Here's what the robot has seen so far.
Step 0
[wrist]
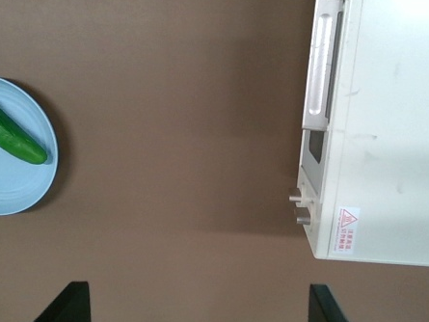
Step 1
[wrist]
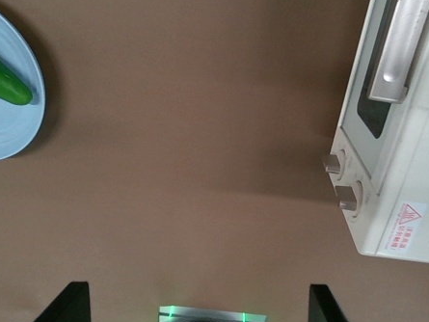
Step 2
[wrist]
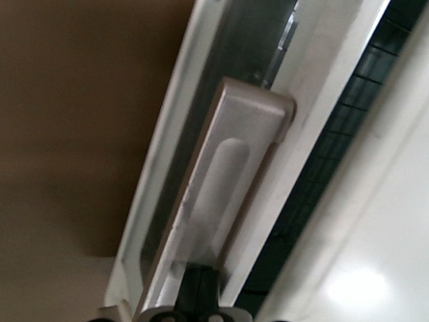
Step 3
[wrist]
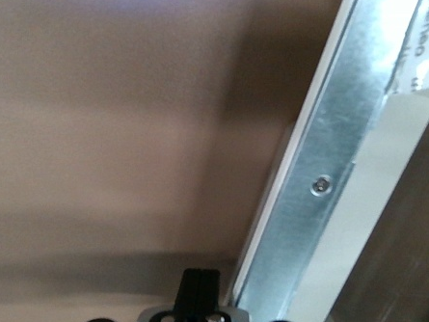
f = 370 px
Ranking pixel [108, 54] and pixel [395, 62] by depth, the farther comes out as pixel [108, 54].
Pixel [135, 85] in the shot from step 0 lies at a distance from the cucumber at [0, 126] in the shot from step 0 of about 20.9 cm.
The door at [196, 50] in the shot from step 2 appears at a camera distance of 25.4 cm.
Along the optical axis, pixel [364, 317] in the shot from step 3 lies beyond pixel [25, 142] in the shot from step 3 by 7.4 cm.
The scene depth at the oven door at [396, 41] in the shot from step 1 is 26.3 cm.
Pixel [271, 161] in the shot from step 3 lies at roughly 14.4 cm from the camera.
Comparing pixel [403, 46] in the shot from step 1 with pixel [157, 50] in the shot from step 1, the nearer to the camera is pixel [403, 46] in the shot from step 1.
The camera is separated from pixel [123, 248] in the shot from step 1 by 61.6 cm.
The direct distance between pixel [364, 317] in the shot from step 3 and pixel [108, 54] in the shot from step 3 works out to 18.3 cm.
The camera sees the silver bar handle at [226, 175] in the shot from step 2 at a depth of 13.5 cm.
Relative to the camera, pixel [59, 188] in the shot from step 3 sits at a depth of 13.3 cm.
